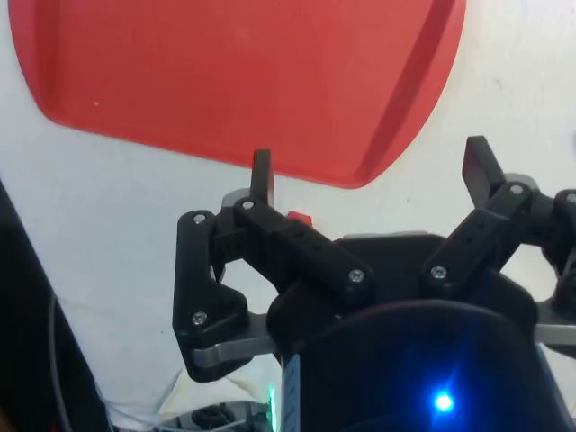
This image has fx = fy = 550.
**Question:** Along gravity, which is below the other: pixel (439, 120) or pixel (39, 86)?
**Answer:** pixel (439, 120)

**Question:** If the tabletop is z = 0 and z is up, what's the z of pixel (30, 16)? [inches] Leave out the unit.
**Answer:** 1.1

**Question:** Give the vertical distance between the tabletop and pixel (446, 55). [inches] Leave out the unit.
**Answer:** 0.8

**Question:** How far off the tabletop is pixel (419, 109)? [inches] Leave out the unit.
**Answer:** 0.8

